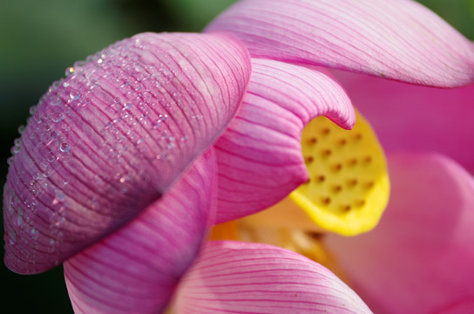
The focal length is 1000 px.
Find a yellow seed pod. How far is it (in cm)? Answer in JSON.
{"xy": [343, 176], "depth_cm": 24.5}
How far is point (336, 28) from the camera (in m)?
0.204
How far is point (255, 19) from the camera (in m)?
0.211
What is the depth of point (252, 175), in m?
0.186
